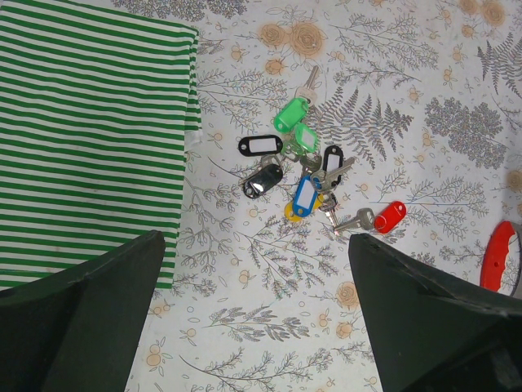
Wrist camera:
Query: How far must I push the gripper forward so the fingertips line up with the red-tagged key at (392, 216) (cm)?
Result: about 13.9 centimeters
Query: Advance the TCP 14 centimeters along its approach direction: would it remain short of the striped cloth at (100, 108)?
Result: yes
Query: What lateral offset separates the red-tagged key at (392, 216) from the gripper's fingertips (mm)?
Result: right: 155 millimeters
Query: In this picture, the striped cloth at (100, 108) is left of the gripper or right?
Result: left
